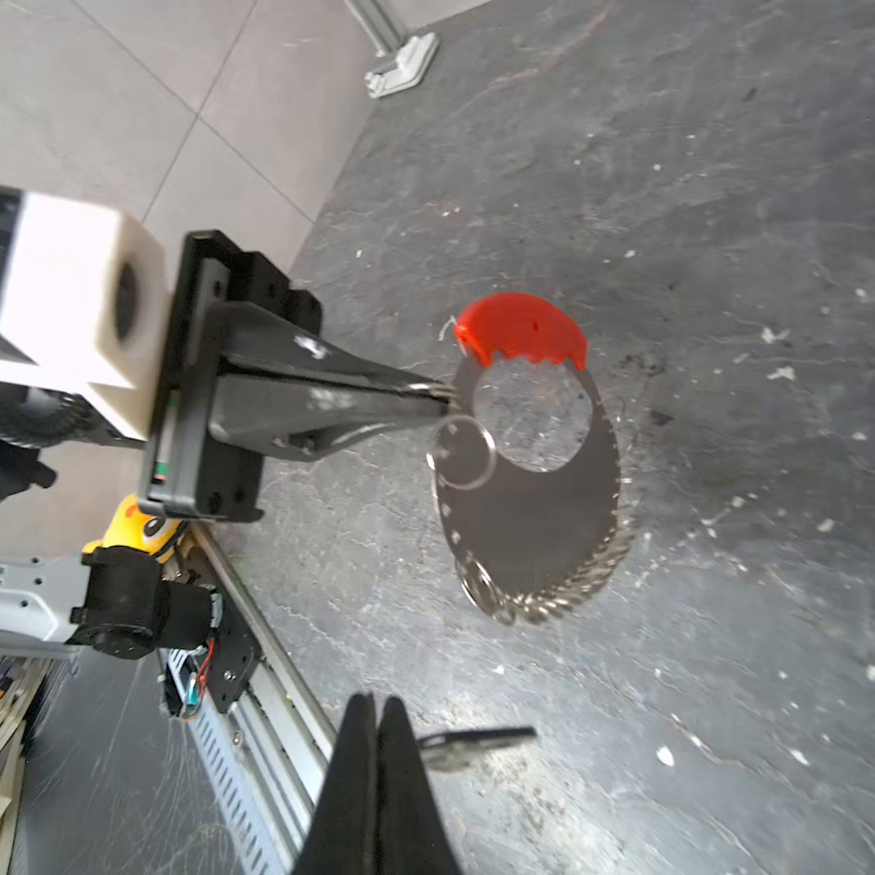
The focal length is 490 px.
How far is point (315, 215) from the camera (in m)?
0.790
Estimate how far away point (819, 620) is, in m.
0.231
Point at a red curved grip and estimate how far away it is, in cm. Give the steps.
Location: (514, 323)
Endpoints: (520, 355), (522, 293)
Apparent size = sqrt((522 - 520)^2 + (355 - 293)^2) = 62 px
Actual size ≈ 2.5 cm
Depth = focal length * actual size / apparent size = 490 * 2.5 / 62 = 19.8 cm
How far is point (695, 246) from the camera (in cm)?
32.8
